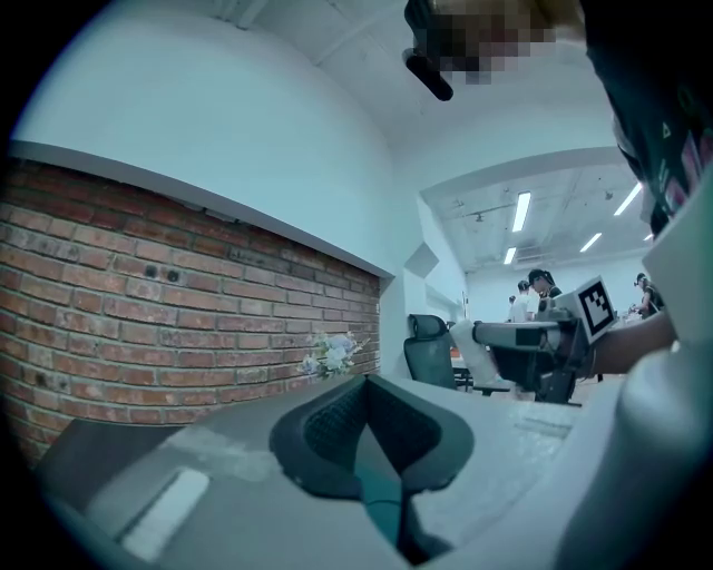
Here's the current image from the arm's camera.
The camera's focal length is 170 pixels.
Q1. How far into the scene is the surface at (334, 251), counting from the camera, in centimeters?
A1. About 73.0 centimeters from the camera.

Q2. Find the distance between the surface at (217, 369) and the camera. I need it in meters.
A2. Maybe 0.391 meters.

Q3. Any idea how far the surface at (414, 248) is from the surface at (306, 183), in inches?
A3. 28.6 inches or so.

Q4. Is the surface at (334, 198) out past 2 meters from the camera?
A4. No

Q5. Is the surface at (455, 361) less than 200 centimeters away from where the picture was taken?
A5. Yes

